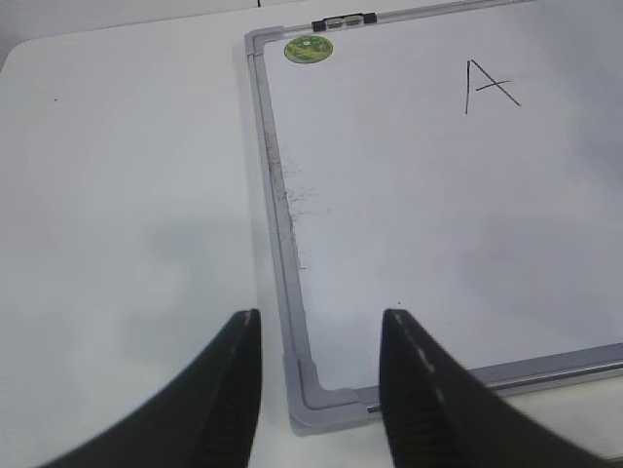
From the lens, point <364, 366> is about 12.6 inches away.
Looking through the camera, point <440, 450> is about 2.8 inches away.
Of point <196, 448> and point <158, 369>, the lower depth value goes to point <196, 448>.
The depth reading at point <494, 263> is 14.2 inches.
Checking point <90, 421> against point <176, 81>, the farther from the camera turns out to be point <176, 81>.
